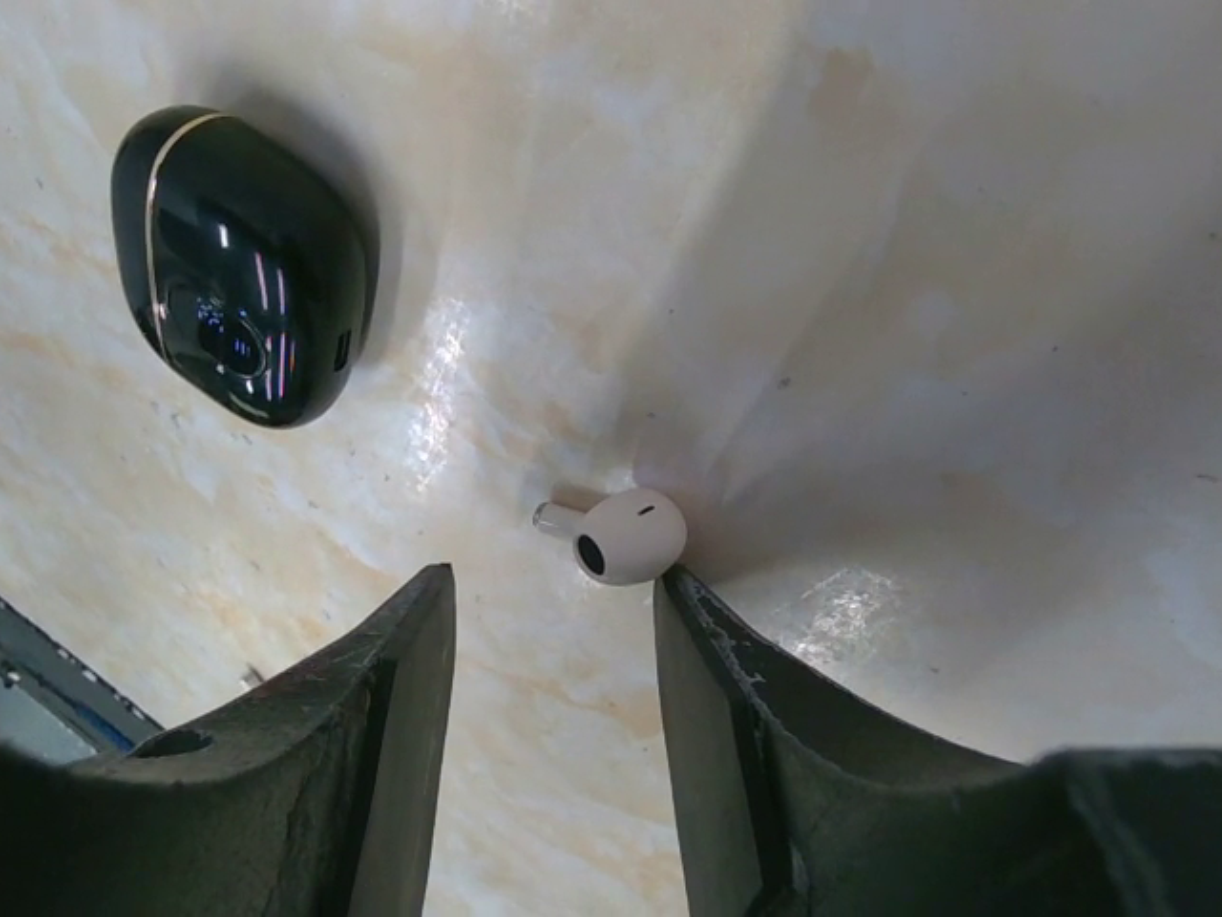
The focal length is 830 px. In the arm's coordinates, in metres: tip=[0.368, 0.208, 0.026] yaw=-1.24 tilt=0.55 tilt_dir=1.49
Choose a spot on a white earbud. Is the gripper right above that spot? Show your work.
White earbud: pixel (629, 535)
Going straight down, the gripper lands at: (583, 544)
Error right in the image ≈ 0.013 m
Error up in the image ≈ 0.014 m
Image right, in the arm's axes = (cos(yaw), sin(yaw)) = (cos(-1.24), sin(-1.24)) = (0.325, -0.946)
Image up, in the arm's axes = (-sin(yaw), cos(yaw)) = (0.946, 0.325)
Move = error right · image right + error up · image up = 0.013 · (0.325, -0.946) + 0.014 · (0.946, 0.325) = (0.017, -0.008) m
Goal = tip + move = (0.368, 0.208) + (0.017, -0.008) = (0.385, 0.200) m
Distance to move = √(0.017² + (-0.008)²) = 0.019 m
Lined up (within 0.02 m)? 0.019 < 0.02, so yes
